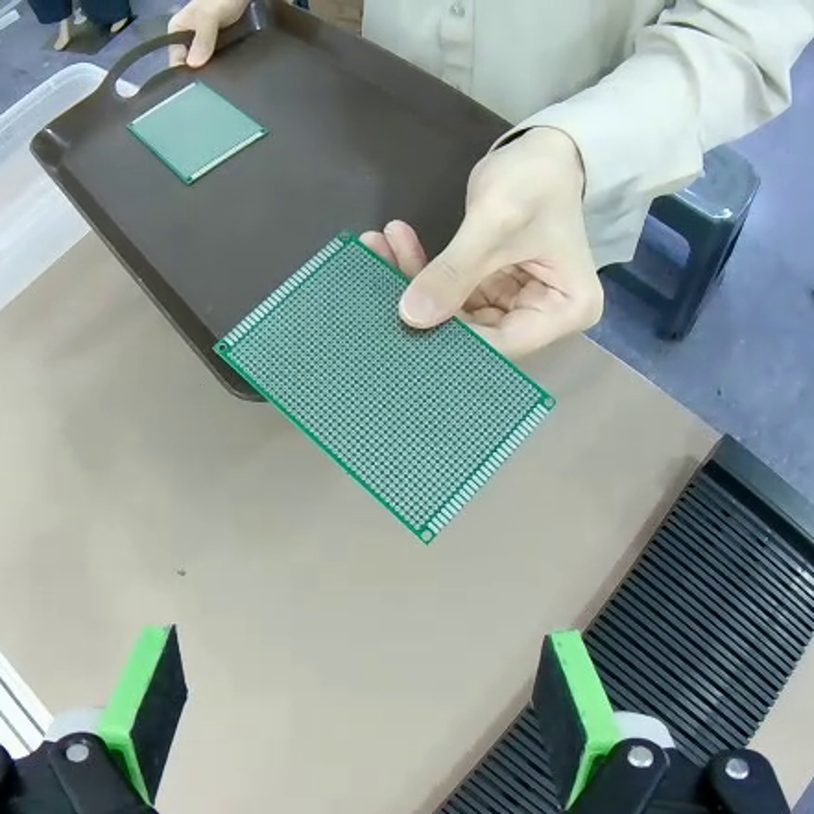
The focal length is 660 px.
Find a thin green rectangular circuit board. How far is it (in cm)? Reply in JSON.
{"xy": [419, 410], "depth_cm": 25.4}
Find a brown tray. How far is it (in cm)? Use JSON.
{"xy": [371, 143], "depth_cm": 47.9}
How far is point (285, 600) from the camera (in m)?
0.551
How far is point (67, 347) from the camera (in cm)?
65.7
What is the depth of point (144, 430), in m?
0.616
